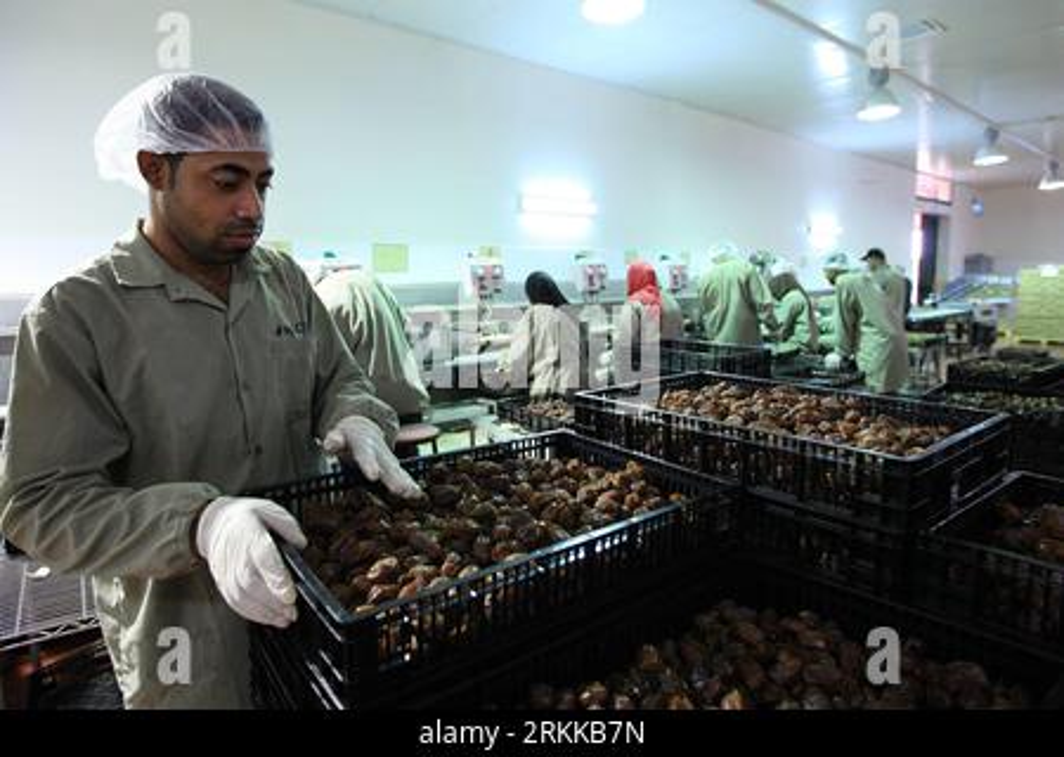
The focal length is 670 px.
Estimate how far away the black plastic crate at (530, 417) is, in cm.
245.7
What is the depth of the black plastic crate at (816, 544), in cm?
130.8
